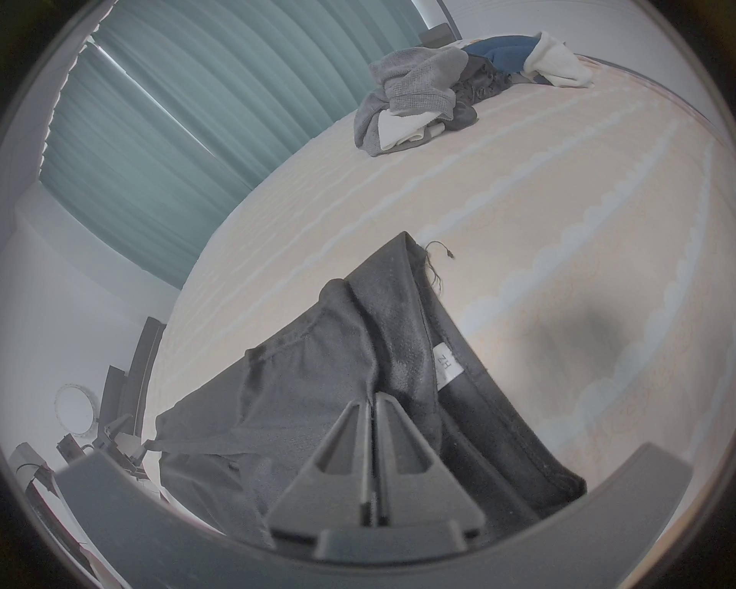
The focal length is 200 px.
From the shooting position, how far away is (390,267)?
0.12 metres

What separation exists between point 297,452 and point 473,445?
103 mm

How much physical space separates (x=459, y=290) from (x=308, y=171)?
0.53m

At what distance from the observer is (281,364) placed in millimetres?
152

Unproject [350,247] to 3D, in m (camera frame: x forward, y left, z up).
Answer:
(0.196, 0.018, 0.047)

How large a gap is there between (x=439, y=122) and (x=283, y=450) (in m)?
0.39

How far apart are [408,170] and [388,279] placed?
0.17 metres

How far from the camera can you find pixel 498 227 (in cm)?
12.3

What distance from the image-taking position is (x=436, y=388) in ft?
0.29

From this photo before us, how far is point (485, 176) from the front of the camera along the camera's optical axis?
0.15 meters

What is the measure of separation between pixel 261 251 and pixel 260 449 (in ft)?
1.04

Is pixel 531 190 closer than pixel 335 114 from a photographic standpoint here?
Yes

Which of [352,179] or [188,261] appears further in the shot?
[188,261]

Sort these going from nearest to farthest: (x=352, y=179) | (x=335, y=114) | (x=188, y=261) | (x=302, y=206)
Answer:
(x=352, y=179), (x=302, y=206), (x=335, y=114), (x=188, y=261)

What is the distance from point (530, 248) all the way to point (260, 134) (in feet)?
5.40

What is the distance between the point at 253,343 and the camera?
0.21 metres

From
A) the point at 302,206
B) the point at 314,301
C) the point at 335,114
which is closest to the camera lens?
the point at 314,301

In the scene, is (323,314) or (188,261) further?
(188,261)

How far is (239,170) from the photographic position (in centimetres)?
117.6

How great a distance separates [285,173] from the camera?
0.68 m

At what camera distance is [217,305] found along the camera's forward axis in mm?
346

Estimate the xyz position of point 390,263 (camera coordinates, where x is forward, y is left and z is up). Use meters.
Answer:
(0.124, -0.015, 0.020)

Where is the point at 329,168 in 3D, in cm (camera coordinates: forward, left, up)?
(37.5, 8.1, 26.9)
